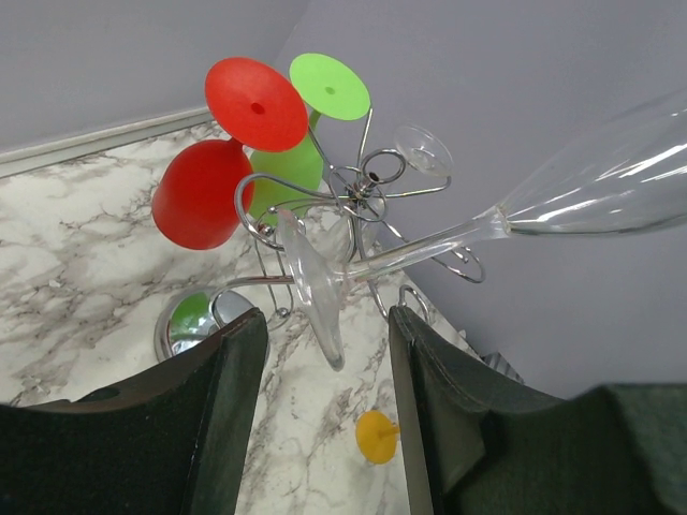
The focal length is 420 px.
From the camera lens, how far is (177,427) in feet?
0.224

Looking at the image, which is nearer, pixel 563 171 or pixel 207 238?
pixel 563 171

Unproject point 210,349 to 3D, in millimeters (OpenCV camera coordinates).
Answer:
(-33, 21, 101)

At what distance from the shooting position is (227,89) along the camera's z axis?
0.277 metres

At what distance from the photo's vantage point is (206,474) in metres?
0.082

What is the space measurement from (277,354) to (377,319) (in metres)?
0.215

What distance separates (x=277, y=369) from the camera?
22.90 inches

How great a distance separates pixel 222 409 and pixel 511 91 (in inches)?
27.43

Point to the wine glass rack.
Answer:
(368,193)

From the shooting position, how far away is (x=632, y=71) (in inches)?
22.13

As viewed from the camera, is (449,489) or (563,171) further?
(563,171)

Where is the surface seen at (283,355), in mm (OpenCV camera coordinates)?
(-90, 131, 598)

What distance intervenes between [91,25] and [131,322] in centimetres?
34.2

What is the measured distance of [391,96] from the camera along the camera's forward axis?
753 mm

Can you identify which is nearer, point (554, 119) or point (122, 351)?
point (122, 351)

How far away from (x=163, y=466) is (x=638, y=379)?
0.900 m

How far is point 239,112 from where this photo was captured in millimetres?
279

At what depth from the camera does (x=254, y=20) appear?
677 mm
